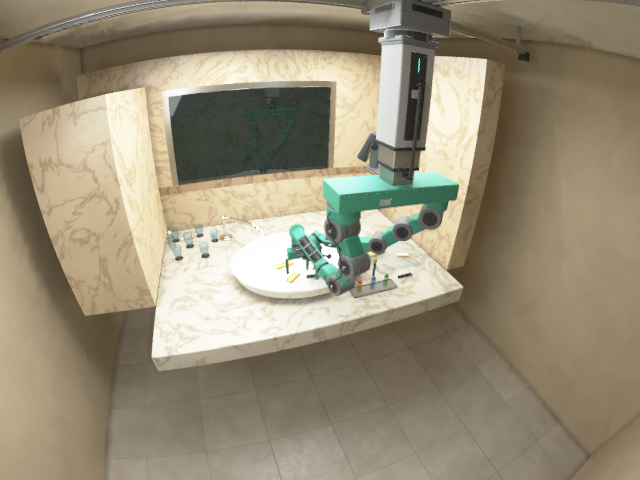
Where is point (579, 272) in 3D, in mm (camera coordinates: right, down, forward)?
(1794, 225, 1612)

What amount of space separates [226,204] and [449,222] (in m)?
1.732

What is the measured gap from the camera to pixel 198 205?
94.43 inches

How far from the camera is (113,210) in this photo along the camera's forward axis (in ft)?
4.256

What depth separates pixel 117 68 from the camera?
1.651 meters

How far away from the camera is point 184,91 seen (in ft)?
6.328

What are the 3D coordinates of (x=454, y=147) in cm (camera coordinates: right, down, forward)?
(84.6, -58.2, 176.9)

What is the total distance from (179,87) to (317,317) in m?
1.840

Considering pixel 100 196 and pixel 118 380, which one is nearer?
pixel 100 196

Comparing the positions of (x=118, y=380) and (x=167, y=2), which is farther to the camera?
(x=118, y=380)

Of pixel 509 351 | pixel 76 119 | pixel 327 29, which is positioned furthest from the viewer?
pixel 327 29

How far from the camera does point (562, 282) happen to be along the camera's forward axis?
5.774 ft

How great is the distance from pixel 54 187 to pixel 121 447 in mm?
1793

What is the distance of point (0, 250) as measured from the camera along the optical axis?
37.55 inches

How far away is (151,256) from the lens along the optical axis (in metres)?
1.745

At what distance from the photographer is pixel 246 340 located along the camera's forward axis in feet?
4.847

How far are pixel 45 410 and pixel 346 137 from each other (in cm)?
290.0

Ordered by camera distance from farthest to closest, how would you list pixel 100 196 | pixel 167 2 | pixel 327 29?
pixel 327 29 > pixel 100 196 > pixel 167 2

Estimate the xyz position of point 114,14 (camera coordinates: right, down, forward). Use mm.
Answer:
(-777, -853, 770)

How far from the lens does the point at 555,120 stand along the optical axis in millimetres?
1606

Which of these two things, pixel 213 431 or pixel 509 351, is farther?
pixel 509 351

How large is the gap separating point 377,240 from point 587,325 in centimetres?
168.6

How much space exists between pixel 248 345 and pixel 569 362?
7.496 feet
